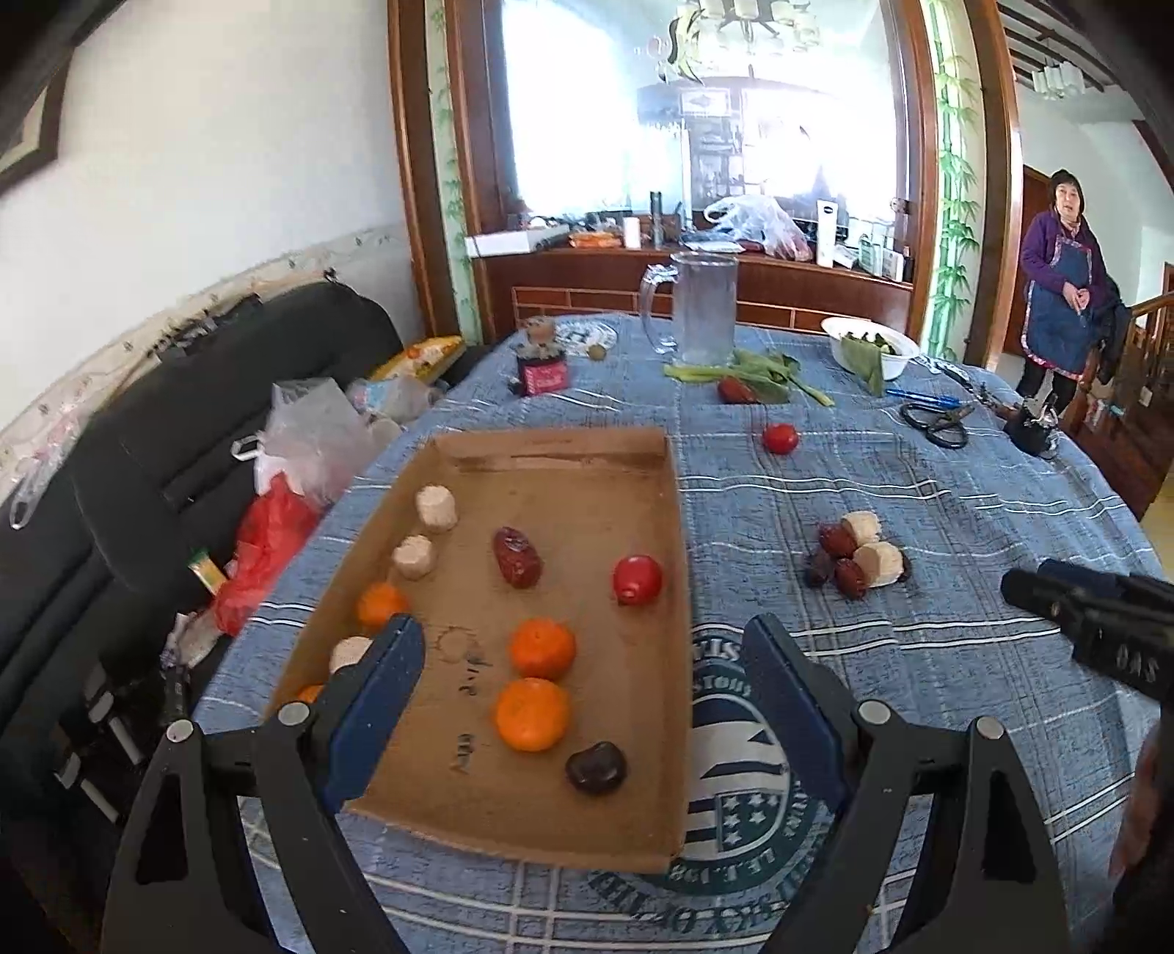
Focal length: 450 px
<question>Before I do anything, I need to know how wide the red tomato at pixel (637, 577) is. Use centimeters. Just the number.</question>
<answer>3</answer>
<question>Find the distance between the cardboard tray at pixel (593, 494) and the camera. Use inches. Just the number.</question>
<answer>14</answer>
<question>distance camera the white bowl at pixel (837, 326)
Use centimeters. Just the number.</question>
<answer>56</answer>
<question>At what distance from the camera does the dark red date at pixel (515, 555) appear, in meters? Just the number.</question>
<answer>0.27</answer>
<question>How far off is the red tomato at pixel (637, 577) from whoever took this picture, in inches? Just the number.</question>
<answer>10</answer>
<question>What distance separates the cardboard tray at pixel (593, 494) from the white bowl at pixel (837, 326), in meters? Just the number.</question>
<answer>0.49</answer>
